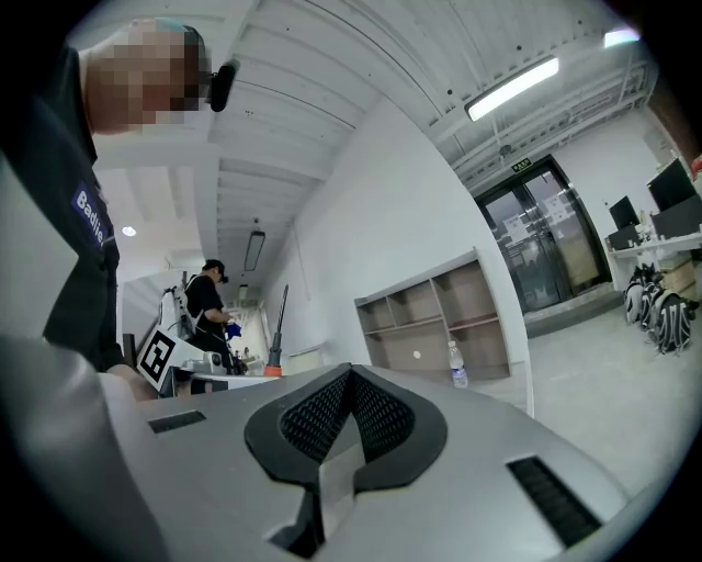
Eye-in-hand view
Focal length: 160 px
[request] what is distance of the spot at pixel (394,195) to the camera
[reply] 104.4 cm
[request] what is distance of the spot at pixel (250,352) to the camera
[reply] 429.5 cm
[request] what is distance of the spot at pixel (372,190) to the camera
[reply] 118.3 cm
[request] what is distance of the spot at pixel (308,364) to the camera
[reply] 129.8 cm
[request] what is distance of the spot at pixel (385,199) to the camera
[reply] 109.9 cm
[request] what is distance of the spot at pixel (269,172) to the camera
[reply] 152.4 cm
